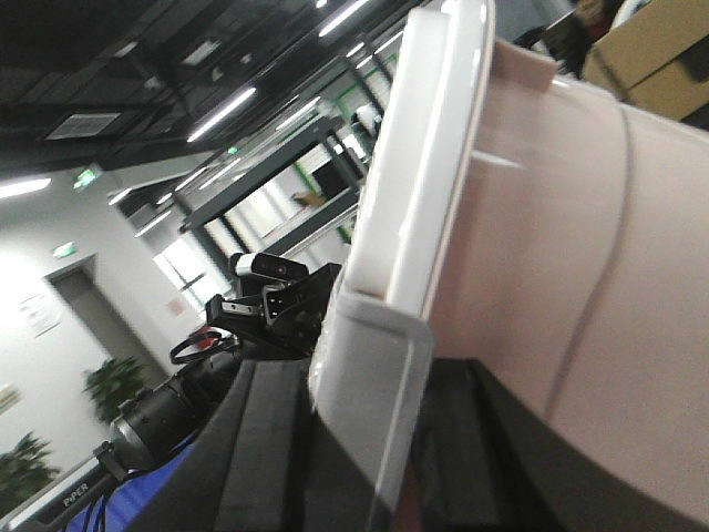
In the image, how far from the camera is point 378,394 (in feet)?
0.29

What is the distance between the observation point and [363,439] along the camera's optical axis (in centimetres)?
9.2

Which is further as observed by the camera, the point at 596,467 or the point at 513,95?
the point at 513,95

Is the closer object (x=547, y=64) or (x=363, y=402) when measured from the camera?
(x=363, y=402)

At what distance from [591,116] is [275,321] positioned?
39.5 cm

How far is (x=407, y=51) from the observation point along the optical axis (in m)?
0.10

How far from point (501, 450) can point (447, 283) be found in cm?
3.7

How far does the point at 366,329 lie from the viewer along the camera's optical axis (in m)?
0.09

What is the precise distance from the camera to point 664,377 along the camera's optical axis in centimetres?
12.0

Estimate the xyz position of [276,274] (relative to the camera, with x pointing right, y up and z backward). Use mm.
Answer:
(-71, -25, -495)

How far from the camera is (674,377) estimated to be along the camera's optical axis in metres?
0.12

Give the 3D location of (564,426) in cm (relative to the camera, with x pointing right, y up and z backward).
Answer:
(4.6, -3.9, -12.2)

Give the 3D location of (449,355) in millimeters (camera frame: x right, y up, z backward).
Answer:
(19, -22, -113)

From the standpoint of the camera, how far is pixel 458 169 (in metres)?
0.09

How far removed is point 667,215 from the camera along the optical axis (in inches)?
4.77

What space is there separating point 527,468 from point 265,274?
427 mm

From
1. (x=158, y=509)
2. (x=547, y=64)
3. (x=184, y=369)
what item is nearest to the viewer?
(x=158, y=509)

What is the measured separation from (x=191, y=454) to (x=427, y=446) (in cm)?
3.6

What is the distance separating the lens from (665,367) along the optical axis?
120 millimetres

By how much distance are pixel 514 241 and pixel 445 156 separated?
33 mm

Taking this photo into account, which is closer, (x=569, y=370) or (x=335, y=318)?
(x=335, y=318)

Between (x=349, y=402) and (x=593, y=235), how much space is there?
0.210 ft

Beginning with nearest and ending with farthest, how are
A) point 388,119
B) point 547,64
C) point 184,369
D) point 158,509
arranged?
1. point 158,509
2. point 388,119
3. point 547,64
4. point 184,369
